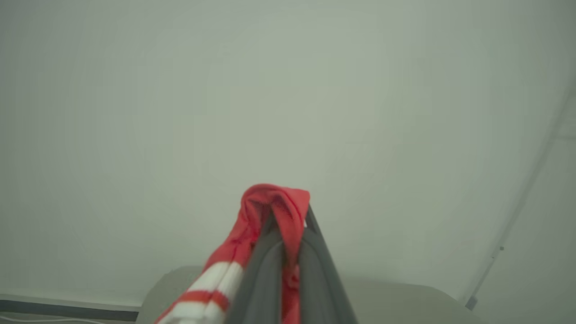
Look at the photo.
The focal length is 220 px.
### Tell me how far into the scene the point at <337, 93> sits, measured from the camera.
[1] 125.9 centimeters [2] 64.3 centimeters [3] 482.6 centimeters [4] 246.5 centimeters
[2] 64.3 centimeters

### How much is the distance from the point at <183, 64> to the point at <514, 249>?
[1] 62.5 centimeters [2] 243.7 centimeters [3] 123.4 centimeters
[3] 123.4 centimeters

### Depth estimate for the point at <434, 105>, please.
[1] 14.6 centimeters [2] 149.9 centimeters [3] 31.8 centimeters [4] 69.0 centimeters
[4] 69.0 centimeters

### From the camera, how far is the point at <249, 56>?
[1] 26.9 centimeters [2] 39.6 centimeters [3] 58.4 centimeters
[3] 58.4 centimeters

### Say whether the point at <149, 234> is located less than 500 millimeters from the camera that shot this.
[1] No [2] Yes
[1] No

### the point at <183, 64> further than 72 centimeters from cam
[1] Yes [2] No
[2] No

